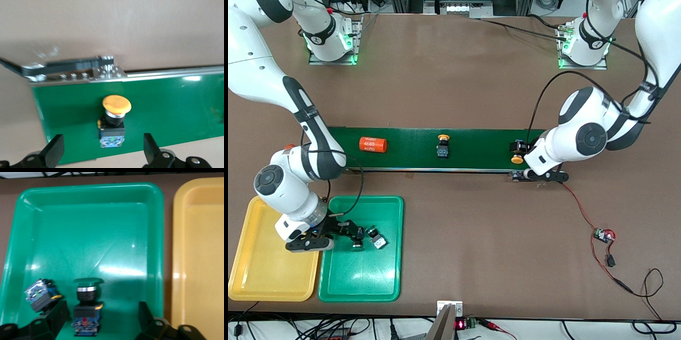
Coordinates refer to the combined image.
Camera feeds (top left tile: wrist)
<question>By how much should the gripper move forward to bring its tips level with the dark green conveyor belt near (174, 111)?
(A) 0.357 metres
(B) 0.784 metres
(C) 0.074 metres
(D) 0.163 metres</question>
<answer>C</answer>
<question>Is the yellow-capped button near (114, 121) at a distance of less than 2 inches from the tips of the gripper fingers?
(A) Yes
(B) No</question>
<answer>A</answer>
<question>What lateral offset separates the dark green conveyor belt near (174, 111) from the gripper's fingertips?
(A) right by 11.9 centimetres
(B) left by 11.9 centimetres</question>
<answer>A</answer>
